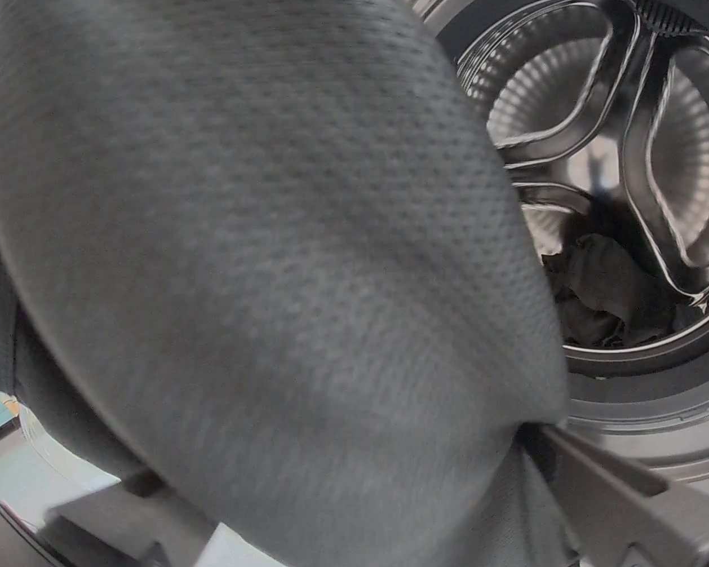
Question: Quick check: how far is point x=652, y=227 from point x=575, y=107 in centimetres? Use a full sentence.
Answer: distance from point x=652, y=227 to point x=575, y=107 is roughly 19.3 centimetres

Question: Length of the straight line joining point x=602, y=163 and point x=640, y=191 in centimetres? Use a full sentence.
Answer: The 3D distance between point x=602, y=163 and point x=640, y=191 comes to 6.3 centimetres.

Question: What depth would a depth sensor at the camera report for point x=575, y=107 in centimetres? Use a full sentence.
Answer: The camera sees point x=575, y=107 at a depth of 28.2 centimetres.

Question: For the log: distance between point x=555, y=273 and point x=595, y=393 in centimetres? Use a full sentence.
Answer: The straight-line distance between point x=555, y=273 and point x=595, y=393 is 14.7 centimetres.

